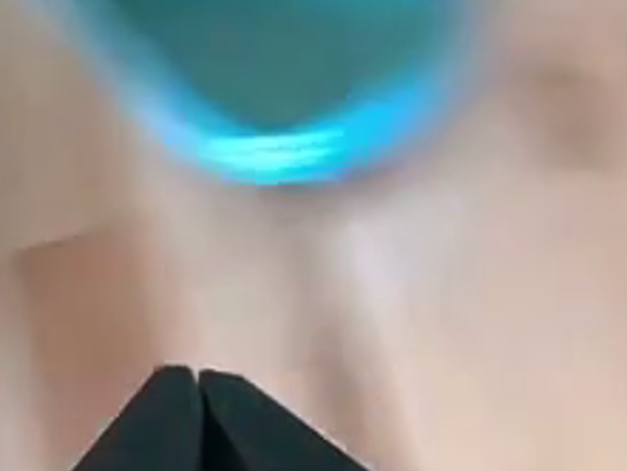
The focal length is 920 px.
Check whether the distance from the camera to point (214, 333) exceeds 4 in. yes
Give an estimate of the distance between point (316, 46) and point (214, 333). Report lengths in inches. 3 in
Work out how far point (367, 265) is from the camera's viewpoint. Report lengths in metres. 0.24 m
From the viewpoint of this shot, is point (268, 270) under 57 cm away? yes
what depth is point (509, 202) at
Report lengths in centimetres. 24 cm
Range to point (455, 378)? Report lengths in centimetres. 23 cm
